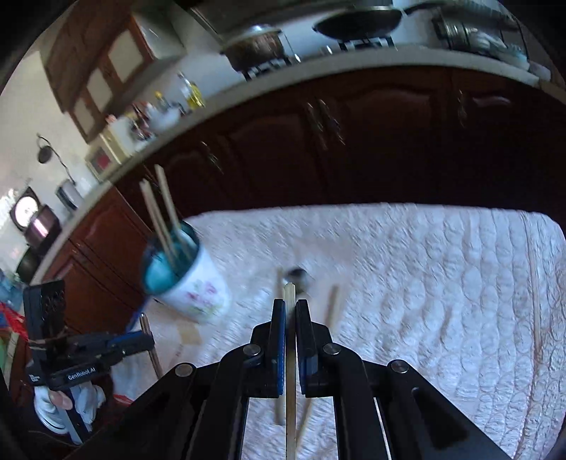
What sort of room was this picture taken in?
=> A kitchen
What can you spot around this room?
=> I can see chopsticks, a spoon, a cup holding sticks, a patterned tablecloth, brown cabinets, pans on a stove, bottles and part of a robot or gripper.
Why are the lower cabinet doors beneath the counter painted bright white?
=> They aren't white; those cabinet doors are dark brown.
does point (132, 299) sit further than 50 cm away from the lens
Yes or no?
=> Yes.
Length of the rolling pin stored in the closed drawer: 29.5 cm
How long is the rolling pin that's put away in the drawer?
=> 29.5 cm
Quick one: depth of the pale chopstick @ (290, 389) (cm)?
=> 10.2 cm.
